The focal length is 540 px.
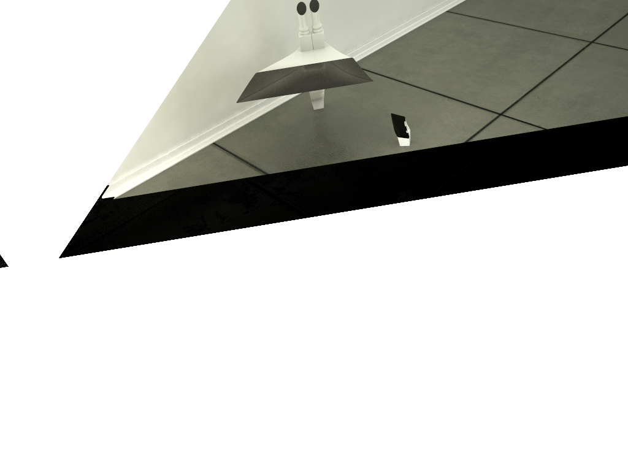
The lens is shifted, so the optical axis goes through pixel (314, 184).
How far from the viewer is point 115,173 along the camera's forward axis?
1.49 meters

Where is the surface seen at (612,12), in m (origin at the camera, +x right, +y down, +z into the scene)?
(1.13, -0.65, 2.05)

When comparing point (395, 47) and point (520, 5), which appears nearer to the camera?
point (395, 47)

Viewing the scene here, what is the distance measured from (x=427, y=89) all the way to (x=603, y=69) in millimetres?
555

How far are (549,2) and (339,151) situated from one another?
1.27m

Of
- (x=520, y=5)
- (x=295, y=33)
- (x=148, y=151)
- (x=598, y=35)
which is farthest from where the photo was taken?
(x=520, y=5)

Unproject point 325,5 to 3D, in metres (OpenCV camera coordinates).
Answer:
(0.04, -0.59, 1.80)

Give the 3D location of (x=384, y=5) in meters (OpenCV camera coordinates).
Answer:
(0.26, -0.66, 2.01)

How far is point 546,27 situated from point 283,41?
1008 mm

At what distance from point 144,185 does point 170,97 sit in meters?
0.26

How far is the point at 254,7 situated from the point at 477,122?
2.42 ft

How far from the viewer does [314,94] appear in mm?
1679

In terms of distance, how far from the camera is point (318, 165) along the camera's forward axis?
1.49 metres

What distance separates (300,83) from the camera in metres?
1.55

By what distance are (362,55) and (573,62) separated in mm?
712

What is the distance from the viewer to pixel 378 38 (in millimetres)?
2048

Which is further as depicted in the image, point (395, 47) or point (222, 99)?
point (395, 47)

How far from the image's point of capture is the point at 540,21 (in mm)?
2057

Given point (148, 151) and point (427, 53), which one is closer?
point (148, 151)

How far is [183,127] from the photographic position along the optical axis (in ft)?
5.22

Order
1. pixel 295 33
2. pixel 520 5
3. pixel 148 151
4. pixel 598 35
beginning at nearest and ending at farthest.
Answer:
pixel 148 151 < pixel 295 33 < pixel 598 35 < pixel 520 5

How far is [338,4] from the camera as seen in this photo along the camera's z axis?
184 cm

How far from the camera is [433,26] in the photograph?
214 centimetres
